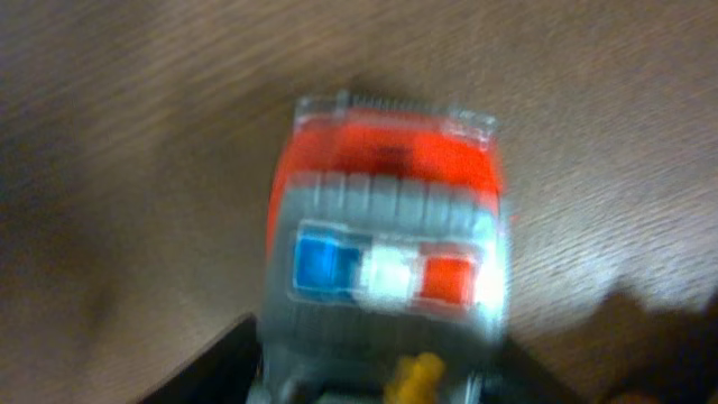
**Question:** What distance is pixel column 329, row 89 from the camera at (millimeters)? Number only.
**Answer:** 128

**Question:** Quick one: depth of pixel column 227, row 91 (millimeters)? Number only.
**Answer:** 130

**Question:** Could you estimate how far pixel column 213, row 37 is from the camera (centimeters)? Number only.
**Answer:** 12.8

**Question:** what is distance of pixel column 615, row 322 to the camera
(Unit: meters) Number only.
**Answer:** 0.129

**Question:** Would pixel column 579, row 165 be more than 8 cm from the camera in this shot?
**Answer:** yes

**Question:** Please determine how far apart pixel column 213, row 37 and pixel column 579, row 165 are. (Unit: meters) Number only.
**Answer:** 0.136

